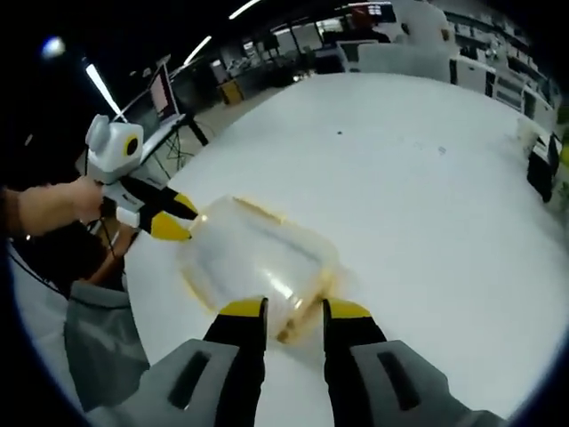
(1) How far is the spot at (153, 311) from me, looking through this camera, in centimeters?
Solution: 24.5 cm
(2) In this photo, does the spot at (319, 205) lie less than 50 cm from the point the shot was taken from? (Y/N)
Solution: Y
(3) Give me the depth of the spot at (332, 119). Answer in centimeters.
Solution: 40.4 cm
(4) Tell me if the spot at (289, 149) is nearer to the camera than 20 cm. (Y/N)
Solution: N
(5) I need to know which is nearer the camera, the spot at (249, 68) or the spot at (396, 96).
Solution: the spot at (396, 96)
